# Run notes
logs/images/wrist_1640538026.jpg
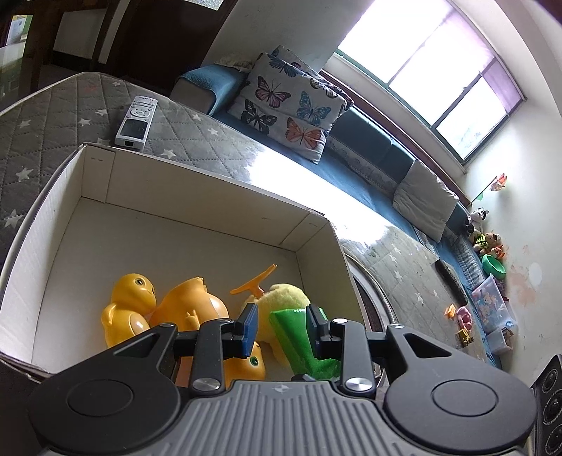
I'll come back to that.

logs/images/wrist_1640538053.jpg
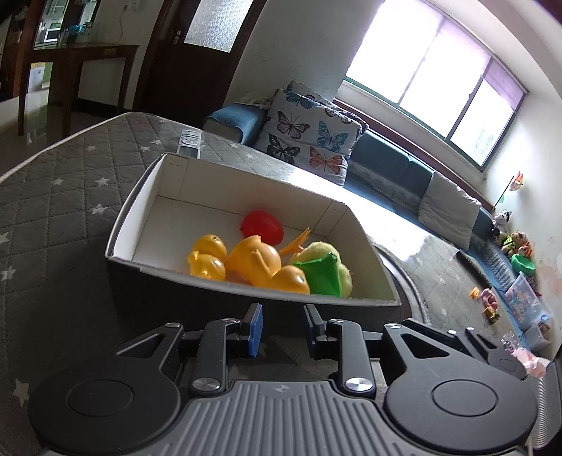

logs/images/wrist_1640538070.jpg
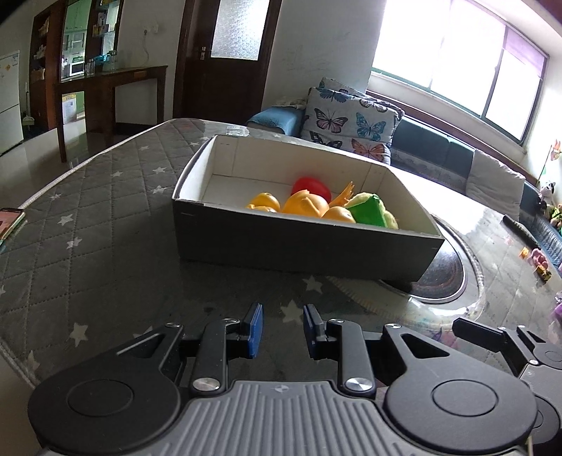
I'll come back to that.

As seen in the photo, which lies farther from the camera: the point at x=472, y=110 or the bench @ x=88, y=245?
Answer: the point at x=472, y=110
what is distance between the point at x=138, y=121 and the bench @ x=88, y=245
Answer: 266.8 centimetres
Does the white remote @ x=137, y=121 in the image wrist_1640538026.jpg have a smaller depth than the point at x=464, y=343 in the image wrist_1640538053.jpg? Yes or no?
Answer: no
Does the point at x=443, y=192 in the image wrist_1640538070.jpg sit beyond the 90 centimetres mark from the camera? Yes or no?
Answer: no
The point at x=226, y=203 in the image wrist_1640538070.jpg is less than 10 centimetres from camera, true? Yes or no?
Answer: no
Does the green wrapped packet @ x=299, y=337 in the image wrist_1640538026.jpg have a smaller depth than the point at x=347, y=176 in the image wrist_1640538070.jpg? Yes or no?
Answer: yes
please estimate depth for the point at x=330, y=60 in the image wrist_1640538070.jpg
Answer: 157.9 centimetres
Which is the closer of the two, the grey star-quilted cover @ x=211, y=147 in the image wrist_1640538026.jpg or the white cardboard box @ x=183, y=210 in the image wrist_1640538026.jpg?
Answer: the white cardboard box
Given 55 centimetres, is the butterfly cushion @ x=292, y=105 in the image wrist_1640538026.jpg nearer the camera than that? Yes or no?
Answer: no
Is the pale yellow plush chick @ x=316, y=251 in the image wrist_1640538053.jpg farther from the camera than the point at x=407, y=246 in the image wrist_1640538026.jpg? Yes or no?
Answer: no
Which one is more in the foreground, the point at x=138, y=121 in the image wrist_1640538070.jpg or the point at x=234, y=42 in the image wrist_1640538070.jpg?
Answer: the point at x=234, y=42 in the image wrist_1640538070.jpg
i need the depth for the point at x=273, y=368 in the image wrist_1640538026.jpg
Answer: 21.8 centimetres
